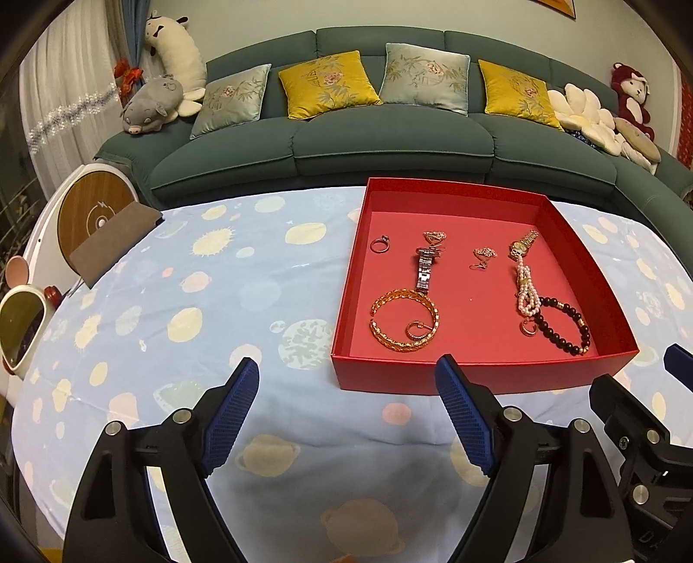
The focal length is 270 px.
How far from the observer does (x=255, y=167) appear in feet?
2.756

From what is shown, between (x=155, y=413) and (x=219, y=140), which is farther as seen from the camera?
(x=219, y=140)

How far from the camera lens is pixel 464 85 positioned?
88.1cm

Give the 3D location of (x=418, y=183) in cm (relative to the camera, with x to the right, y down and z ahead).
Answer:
(8.5, -13.0, 30.0)

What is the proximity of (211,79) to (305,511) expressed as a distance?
1.912 metres

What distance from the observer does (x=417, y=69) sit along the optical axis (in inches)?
34.43

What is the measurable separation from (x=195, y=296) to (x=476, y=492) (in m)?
0.307

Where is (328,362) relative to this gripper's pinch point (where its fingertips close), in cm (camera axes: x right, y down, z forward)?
(-1.4, 1.8, 6.6)

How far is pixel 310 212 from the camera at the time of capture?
1.157 feet

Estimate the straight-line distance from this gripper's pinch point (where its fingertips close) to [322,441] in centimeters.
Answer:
6.9

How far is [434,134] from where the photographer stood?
0.746 metres

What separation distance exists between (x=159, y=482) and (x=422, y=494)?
0.615 ft

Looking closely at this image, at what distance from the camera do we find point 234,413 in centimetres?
8.1

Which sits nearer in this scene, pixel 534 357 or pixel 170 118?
pixel 534 357

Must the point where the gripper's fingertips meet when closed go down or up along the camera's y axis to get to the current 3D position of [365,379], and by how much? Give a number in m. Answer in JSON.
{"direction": "down", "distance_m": 0.020}

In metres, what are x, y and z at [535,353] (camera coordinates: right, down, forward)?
(0.155, 0.051, 0.178)

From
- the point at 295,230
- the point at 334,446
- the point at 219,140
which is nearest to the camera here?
the point at 334,446

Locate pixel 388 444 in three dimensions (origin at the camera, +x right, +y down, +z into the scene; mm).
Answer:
(26, 97, 150)

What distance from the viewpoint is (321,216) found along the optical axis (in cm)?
34.2

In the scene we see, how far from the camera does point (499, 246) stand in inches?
10.73

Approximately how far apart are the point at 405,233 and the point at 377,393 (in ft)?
0.621

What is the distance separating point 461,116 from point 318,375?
3.643 ft

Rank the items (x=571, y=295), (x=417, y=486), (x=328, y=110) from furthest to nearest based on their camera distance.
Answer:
(x=328, y=110), (x=571, y=295), (x=417, y=486)

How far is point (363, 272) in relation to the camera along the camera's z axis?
0.258 metres

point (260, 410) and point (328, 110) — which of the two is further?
point (328, 110)

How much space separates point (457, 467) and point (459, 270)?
0.596 feet

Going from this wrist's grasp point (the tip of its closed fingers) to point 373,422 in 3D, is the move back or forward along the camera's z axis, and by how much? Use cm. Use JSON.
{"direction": "forward", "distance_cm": 3.1}
